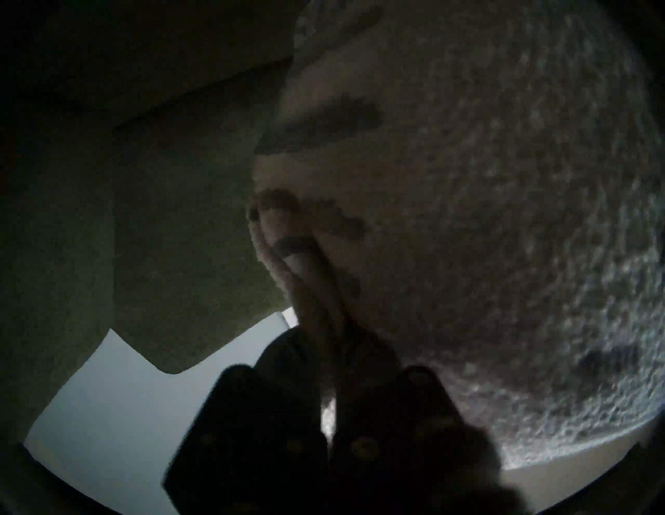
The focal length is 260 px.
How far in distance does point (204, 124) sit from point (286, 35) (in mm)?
179

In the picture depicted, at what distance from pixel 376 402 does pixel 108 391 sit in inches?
42.23

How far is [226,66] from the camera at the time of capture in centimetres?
32.5

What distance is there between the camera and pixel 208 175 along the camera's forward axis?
0.36m

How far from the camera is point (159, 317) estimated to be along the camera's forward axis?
1.344ft

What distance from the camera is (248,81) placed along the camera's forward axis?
1.177 ft

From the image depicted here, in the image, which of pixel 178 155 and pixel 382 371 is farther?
pixel 178 155

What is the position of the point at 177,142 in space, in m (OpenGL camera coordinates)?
(-0.214, 0.161, -0.334)

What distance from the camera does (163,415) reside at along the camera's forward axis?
769 mm

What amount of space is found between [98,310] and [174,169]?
211mm

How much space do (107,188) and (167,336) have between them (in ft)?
0.99

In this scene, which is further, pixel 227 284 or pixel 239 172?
pixel 227 284

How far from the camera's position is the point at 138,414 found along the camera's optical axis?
73.9 cm

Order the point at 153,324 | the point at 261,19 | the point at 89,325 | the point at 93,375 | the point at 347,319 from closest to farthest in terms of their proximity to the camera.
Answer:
the point at 347,319
the point at 89,325
the point at 261,19
the point at 153,324
the point at 93,375

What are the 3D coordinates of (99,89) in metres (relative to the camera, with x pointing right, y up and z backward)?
(-0.250, 0.182, -0.211)

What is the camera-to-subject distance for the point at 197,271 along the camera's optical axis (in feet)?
1.33

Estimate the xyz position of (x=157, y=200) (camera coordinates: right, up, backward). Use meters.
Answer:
(-0.244, 0.079, -0.339)

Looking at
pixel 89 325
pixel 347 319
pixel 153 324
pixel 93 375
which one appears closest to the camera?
pixel 347 319

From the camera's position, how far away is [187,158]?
0.34m

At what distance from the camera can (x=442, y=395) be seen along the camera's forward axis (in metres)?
0.07

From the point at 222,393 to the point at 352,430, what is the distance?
40 millimetres

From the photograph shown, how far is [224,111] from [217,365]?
79.1 centimetres
